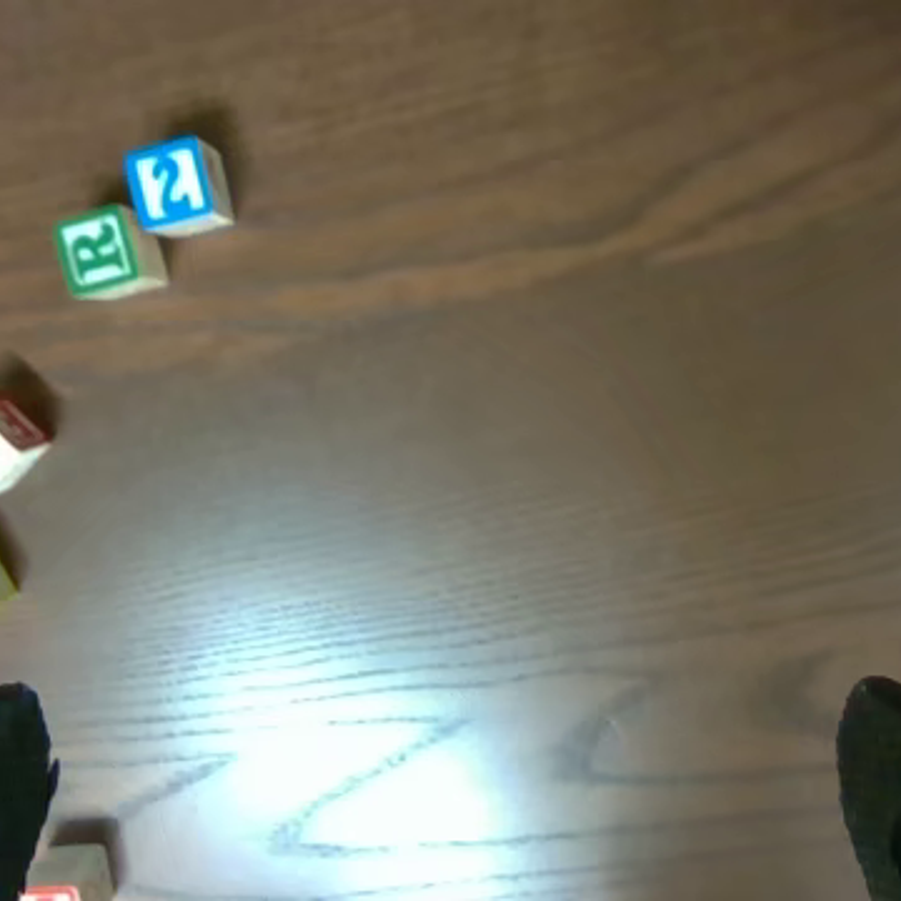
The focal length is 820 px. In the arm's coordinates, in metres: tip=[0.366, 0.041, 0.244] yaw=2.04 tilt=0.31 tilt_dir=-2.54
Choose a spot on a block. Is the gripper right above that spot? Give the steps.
Block: pixel (173, 171)
Going straight down, the gripper lands at: (459, 459)
Gap right in the picture ~ -0.109 m
Gap up in the picture ~ 0.114 m
Picture right, in the arm's axes = (cos(yaw), sin(yaw)) = (cos(2.04), sin(2.04)) = (-0.452, 0.892)
Picture up, in the arm's axes = (-sin(yaw), cos(yaw)) = (-0.892, -0.452)
Move = gap right * picture right + gap up * picture up = -0.109 * (-0.452, 0.892) + 0.114 * (-0.892, -0.452) = (-0.052, -0.149) m
Goal = tip + move = (0.366, 0.041) + (-0.052, -0.149) = (0.314, -0.108) m
Distance to move = sqrt((-0.052)**2 + (-0.149)**2) = 0.158 m
Lined up (within 0.02 m)? 0.158 >= 0.02, so no
